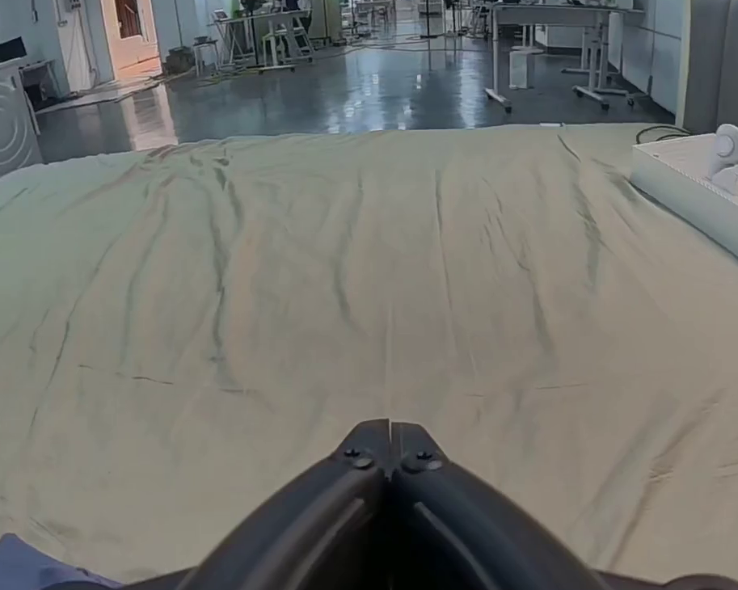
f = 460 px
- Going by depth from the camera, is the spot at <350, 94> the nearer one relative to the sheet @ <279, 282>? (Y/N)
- N
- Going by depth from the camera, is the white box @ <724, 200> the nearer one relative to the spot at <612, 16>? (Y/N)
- Y
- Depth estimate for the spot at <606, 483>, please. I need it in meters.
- 0.285 meters
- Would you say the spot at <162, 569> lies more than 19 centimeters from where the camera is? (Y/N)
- Y
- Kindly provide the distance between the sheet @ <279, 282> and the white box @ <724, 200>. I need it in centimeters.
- 58.0 centimeters
